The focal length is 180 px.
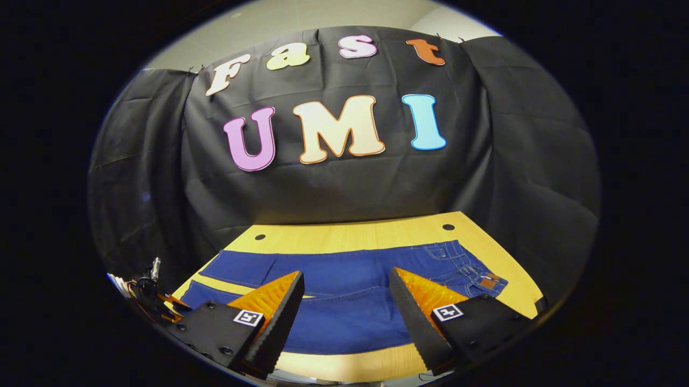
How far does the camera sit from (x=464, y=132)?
2.013ft

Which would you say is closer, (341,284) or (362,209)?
(341,284)

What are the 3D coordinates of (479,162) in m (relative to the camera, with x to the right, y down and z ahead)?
(0.691, -0.210, 0.667)

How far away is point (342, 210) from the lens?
2.487 ft

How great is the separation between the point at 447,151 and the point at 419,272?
59.0 centimetres

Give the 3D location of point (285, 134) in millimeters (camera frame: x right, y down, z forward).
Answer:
(-255, -315, 670)

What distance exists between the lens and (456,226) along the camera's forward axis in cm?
60.7

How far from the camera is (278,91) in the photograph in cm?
61.4

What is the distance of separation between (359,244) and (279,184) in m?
0.452

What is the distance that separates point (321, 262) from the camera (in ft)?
1.685

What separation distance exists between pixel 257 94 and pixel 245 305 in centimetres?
91.9

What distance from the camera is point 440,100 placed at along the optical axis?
0.581 m

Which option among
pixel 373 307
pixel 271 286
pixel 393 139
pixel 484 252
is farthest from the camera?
pixel 393 139

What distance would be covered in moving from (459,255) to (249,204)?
92.2cm

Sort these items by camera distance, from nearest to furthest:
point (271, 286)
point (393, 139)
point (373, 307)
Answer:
point (271, 286)
point (373, 307)
point (393, 139)

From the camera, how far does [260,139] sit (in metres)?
0.680

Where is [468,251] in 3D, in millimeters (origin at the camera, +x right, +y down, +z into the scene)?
(400, 198, 428)

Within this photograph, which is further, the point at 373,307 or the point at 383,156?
the point at 383,156

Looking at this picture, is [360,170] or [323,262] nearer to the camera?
[323,262]

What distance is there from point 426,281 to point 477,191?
872 millimetres

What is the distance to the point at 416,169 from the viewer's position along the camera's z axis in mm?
685

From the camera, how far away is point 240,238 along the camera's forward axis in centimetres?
69.7

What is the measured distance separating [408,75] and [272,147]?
0.731 meters
